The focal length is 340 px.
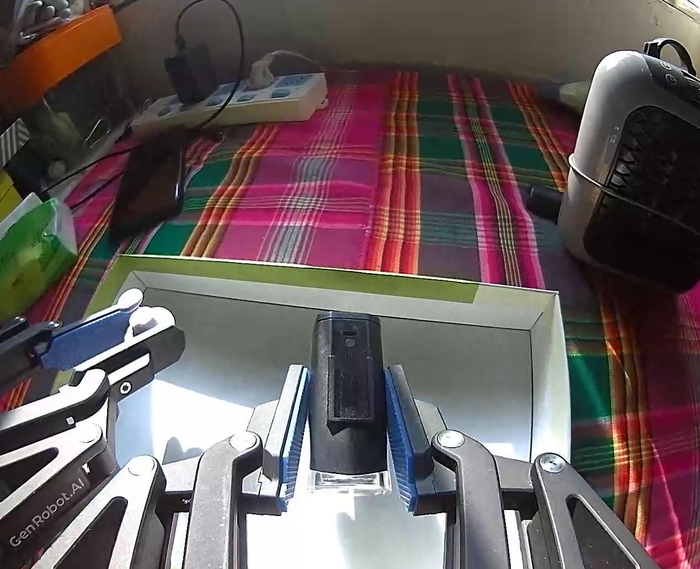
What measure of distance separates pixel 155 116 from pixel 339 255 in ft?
1.108

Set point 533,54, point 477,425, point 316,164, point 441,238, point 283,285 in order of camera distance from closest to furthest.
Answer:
1. point 477,425
2. point 283,285
3. point 441,238
4. point 316,164
5. point 533,54

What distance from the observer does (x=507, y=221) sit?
20.2cm

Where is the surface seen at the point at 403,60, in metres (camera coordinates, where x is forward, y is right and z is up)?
(0.376, 0.072, 0.296)

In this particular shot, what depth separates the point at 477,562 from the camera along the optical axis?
42mm

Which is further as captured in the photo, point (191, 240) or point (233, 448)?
point (191, 240)

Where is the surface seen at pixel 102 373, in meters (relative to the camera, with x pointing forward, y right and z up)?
(0.092, -0.085, -0.030)

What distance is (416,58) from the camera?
37.0 cm

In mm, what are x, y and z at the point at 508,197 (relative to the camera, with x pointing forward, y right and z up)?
(218, 114, 62)

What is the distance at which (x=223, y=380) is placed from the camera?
160mm

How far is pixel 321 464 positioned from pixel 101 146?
0.538m

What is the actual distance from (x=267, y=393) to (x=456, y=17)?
44.7 cm

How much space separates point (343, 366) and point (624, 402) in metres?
0.151

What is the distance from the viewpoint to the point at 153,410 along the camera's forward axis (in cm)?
15.3

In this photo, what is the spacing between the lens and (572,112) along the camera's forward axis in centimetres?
28.4

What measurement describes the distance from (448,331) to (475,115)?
24.2 centimetres

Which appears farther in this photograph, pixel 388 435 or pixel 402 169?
pixel 402 169

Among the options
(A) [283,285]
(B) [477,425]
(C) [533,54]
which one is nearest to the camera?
(B) [477,425]

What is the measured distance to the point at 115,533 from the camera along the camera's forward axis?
4.4cm

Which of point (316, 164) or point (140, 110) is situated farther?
point (140, 110)

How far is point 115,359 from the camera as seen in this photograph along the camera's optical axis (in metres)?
0.104

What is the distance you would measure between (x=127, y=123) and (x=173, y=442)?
511 mm

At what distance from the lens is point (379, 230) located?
0.685ft
